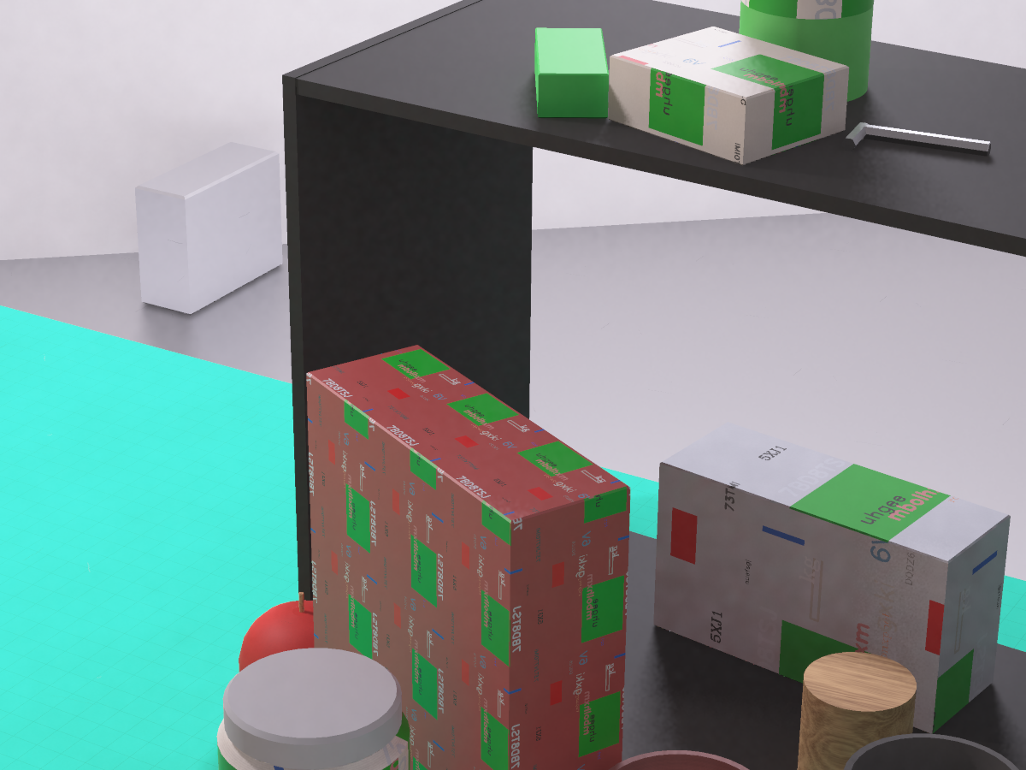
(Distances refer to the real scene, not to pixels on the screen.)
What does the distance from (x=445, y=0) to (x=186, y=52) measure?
1.419 ft

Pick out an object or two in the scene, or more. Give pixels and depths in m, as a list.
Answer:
- box (828, 565): 1.213 m
- jar (314, 714): 0.997 m

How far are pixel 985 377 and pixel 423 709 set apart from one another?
2.777m

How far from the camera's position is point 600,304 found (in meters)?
3.988

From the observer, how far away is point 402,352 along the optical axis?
111.8cm

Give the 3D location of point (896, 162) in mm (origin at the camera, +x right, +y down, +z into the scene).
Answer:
(162, -94, 1045)

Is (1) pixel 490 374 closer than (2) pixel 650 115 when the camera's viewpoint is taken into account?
No

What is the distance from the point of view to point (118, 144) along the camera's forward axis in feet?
13.412

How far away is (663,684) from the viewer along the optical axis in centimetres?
124.8

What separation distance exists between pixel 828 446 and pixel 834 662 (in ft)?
7.842

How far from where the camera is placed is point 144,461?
148.6 cm

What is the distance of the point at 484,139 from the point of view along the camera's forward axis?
4.248ft

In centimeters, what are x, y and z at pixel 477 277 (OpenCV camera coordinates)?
(-1.9, -5.7, 132.2)

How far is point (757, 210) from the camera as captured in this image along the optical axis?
4.344 metres

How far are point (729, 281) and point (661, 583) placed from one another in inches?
111.10

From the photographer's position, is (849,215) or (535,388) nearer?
(849,215)

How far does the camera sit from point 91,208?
162.44 inches

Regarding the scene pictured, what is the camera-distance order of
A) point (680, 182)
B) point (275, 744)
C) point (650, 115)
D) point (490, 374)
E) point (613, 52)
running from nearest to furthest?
point (275, 744) → point (650, 115) → point (613, 52) → point (490, 374) → point (680, 182)
